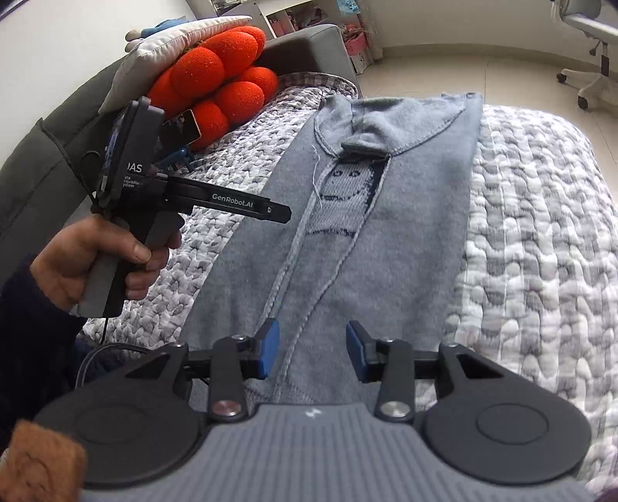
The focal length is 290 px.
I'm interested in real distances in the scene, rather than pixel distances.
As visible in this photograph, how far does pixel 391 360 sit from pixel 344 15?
193.4cm

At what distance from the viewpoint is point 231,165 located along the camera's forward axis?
0.480 meters

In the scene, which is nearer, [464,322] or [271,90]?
[464,322]

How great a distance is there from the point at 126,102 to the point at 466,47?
2.045 metres

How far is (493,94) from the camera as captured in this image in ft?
3.426

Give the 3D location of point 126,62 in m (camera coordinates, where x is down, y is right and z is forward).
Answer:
(-0.467, -0.441, 0.468)

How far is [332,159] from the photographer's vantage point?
34.9 centimetres

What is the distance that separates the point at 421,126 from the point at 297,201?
19.3 cm

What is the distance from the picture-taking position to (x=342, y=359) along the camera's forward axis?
0.199 m

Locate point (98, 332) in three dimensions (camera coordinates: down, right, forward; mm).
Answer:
(124, -342, 360)

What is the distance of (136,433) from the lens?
41 millimetres

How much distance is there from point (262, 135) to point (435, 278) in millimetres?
421

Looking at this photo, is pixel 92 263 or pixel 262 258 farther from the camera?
pixel 262 258

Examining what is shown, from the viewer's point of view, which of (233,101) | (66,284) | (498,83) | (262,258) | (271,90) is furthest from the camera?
(498,83)

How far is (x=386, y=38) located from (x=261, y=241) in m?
2.163

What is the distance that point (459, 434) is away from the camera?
0.045 m

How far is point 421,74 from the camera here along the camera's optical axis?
4.602ft

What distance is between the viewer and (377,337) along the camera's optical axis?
0.198 metres

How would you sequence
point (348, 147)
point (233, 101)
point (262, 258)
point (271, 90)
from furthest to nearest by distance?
point (271, 90) > point (233, 101) > point (348, 147) > point (262, 258)

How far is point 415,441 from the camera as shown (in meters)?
0.045

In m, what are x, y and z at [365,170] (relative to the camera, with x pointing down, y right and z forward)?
(-0.101, 0.066, 0.322)

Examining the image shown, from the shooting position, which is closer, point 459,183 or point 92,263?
point 92,263

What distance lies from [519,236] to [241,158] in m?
0.434
